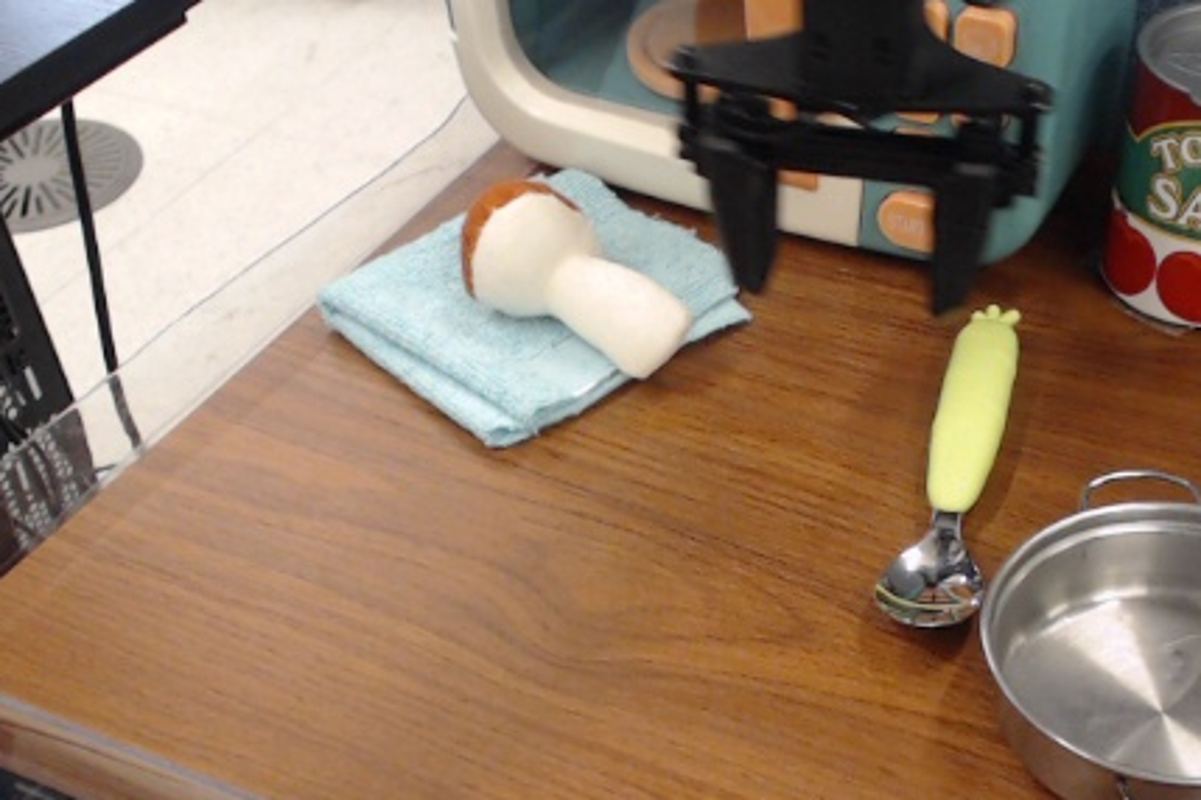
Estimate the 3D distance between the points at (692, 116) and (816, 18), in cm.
5.2
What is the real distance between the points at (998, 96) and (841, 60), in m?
0.043
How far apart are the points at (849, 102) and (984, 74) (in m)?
0.039
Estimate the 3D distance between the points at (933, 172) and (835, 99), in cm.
3.5
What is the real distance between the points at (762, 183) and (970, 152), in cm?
6.2
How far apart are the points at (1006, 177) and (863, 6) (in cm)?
6.3
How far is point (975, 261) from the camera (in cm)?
47.4
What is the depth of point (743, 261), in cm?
48.9
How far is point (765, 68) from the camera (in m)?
0.458
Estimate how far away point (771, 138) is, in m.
0.467
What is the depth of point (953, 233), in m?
0.467
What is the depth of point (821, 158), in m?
0.468
